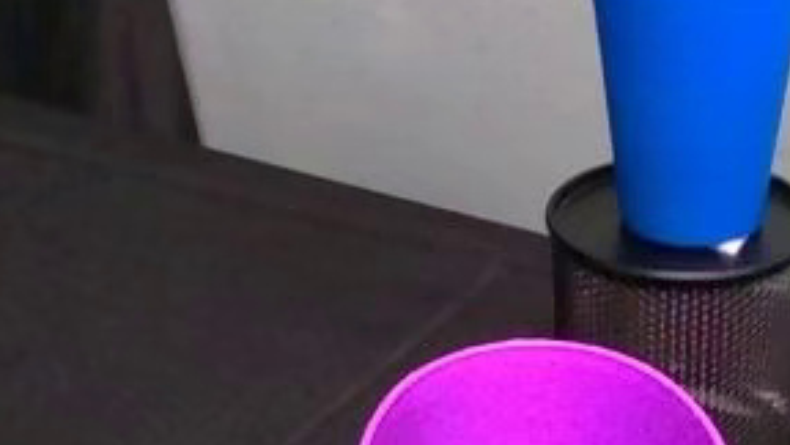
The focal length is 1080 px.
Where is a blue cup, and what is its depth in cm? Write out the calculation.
Pixel: (698, 15)
Endpoints: (607, 93), (783, 93)
Span in pixels = 783 - 607 = 176 px
Actual span ~ 4.9 cm
Distance = focal length * actual span / span in pixels = 1080 * 4.9 / 176 = 30.1 cm
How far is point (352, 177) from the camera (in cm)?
102.6
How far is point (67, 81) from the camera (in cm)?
99.8
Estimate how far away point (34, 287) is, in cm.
52.2
